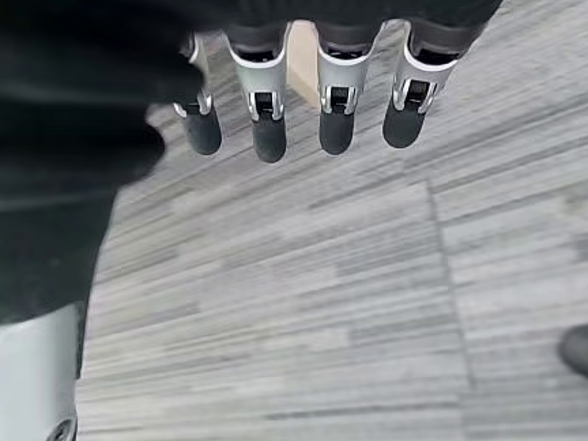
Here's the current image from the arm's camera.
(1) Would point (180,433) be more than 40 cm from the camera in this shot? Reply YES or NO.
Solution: YES
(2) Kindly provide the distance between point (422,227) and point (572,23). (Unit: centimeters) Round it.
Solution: It comes to 29 cm.
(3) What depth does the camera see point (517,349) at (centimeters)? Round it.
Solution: Its depth is about 54 cm.
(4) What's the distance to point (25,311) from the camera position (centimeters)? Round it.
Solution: 7 cm from the camera.
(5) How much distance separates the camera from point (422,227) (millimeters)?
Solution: Close to 609 mm.
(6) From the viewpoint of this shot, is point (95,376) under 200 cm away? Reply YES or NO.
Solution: YES
